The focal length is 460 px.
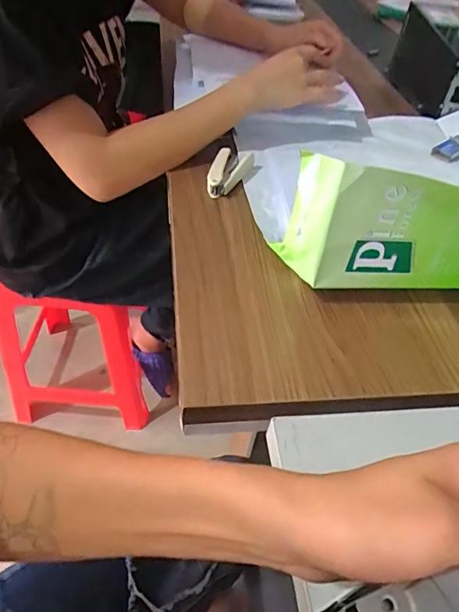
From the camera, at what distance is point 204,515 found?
0.741 feet

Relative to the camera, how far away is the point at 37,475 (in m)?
0.257

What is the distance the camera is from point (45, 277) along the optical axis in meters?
0.735

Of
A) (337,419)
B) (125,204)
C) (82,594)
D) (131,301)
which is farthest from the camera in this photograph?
(131,301)

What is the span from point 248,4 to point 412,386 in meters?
1.229

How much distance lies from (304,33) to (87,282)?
0.532 metres

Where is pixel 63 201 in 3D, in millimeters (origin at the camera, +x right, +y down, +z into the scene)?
(-235, -149, 652)

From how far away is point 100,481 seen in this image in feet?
0.808

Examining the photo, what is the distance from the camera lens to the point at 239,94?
59.9cm

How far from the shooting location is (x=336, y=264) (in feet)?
1.319

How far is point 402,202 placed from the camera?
1.204 feet

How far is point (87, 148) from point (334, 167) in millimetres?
311

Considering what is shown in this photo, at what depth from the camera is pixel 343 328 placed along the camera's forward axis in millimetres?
417

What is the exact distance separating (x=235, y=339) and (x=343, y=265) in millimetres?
116

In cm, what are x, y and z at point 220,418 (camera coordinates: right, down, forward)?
(-0.7, 8.9, 36.2)

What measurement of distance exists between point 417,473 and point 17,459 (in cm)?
21.6

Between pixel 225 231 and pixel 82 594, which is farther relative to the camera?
pixel 225 231

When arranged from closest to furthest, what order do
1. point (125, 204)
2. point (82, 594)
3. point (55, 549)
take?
1. point (55, 549)
2. point (82, 594)
3. point (125, 204)

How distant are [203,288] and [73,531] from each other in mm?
239

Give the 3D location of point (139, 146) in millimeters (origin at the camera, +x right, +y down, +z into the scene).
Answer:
(-108, -191, 551)

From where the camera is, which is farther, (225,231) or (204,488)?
(225,231)

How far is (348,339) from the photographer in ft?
1.338
